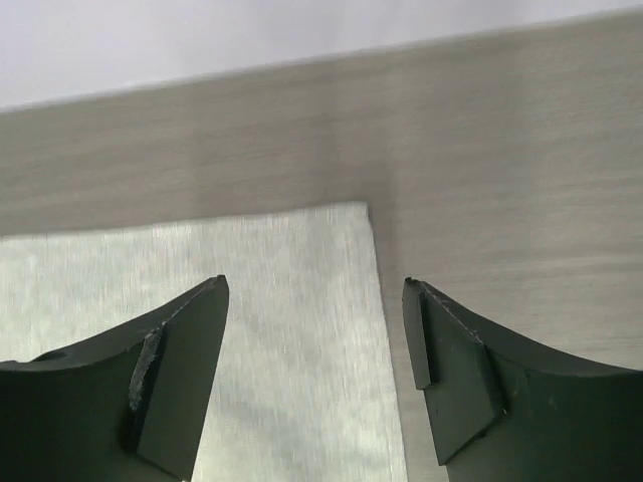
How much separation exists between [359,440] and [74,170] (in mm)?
284

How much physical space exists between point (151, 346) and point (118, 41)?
0.27 meters

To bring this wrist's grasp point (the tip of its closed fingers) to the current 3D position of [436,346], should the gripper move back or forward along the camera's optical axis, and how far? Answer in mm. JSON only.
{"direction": "back", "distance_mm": 36}

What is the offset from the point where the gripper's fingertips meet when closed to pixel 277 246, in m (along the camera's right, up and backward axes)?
(-0.028, 0.014, -0.117)

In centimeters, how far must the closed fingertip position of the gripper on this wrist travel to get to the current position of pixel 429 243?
12.3

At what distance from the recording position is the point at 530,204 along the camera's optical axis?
239mm

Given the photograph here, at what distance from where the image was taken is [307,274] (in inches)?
10.35

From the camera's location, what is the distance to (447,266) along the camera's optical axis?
24.7 centimetres

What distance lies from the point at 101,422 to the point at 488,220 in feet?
0.75

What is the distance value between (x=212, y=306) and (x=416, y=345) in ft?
0.23

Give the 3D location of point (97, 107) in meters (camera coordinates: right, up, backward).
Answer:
(-0.170, 0.100, -0.294)

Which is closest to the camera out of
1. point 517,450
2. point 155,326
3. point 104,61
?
point 517,450

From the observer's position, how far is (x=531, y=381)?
61 millimetres

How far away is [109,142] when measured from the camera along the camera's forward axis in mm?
292

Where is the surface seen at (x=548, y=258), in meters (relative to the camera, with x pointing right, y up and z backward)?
(0.136, -0.011, -0.237)

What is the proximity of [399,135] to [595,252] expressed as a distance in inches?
5.42

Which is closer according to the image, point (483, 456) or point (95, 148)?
point (483, 456)

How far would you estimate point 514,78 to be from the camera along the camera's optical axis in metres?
0.24

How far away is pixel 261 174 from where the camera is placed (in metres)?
0.27

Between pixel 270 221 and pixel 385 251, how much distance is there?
79mm

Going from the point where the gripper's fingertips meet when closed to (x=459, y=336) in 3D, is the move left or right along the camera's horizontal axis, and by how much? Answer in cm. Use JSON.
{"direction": "right", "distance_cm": 3.6}

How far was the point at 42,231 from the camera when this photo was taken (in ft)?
0.99

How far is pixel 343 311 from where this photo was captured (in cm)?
25.8

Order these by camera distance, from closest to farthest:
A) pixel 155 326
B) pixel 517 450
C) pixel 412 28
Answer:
pixel 517 450, pixel 155 326, pixel 412 28

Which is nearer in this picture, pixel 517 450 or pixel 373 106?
pixel 517 450

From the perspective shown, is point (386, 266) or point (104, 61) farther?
point (104, 61)

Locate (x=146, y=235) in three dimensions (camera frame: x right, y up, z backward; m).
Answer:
(-0.129, 0.004, -0.285)
